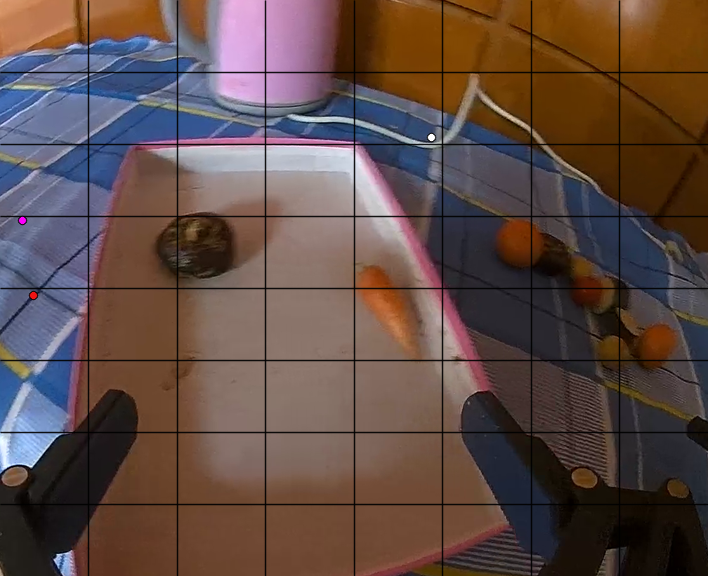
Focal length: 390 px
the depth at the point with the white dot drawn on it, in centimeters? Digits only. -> 42.7
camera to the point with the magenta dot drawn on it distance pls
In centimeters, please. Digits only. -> 21.4
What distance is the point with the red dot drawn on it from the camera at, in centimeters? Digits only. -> 17.6
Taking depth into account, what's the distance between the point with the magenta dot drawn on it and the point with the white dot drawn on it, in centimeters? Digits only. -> 42.3
